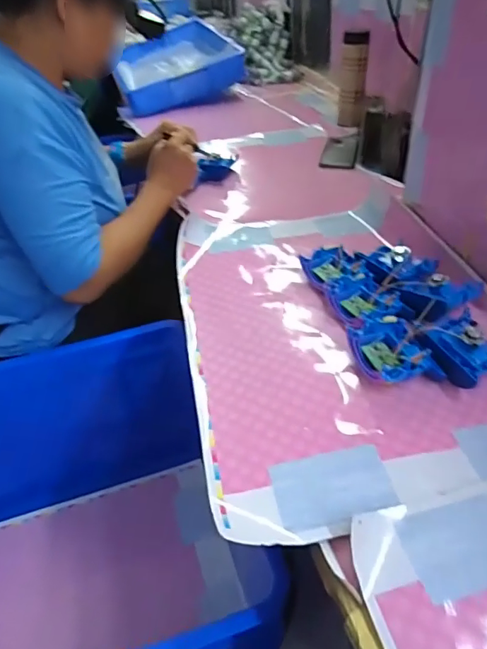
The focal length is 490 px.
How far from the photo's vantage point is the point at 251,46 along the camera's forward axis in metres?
1.651

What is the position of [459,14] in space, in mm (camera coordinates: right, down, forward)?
(247, -356, 537)

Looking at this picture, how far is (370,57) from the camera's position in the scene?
1.179 meters

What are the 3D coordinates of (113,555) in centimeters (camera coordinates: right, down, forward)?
(-23.4, 41.6, 89.9)

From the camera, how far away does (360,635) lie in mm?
380

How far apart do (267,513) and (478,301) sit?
1.305ft

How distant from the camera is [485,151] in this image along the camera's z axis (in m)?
0.578

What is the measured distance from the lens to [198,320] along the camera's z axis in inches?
26.06

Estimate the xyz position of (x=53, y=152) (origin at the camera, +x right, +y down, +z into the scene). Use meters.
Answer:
(-0.277, -0.252, 0.698)

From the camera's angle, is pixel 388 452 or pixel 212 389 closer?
pixel 388 452

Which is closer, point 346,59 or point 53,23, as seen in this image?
point 53,23

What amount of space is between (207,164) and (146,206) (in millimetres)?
274

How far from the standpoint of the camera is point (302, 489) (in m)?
0.464

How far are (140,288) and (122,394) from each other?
0.237m

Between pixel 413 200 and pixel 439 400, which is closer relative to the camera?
pixel 439 400

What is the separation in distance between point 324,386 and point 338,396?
2.0cm

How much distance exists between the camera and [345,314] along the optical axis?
0.627 meters

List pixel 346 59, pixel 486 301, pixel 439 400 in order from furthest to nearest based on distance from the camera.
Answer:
pixel 346 59, pixel 486 301, pixel 439 400

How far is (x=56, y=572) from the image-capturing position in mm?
884

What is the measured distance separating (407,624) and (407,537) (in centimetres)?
6.5

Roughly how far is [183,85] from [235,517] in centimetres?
129.7

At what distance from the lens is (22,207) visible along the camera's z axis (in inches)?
28.56

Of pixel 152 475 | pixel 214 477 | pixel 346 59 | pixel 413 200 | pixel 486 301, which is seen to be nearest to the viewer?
pixel 214 477
